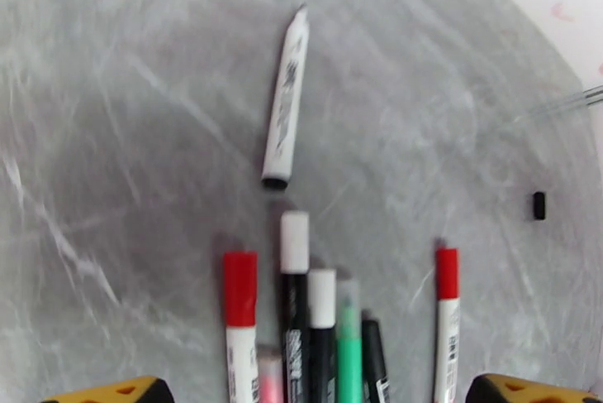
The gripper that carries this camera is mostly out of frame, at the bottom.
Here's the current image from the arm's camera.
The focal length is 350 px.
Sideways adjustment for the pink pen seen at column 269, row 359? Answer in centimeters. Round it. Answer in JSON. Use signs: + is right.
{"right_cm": -3}
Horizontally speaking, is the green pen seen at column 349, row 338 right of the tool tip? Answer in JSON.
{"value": true}
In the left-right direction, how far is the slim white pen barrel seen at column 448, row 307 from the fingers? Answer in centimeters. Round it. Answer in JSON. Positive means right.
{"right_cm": 9}
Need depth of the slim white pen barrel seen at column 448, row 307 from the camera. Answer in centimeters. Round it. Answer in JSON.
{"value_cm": 24}
